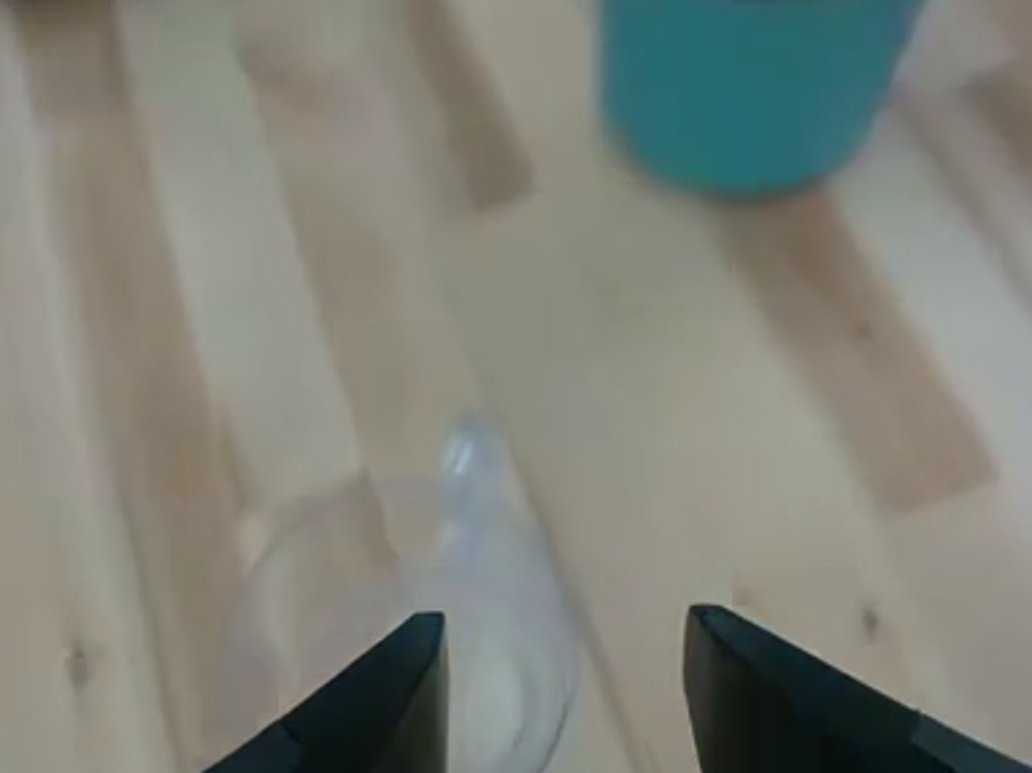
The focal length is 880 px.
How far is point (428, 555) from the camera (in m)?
0.264
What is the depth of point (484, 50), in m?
0.333
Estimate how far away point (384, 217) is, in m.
0.310
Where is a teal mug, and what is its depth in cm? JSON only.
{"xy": [746, 82], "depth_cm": 25.1}
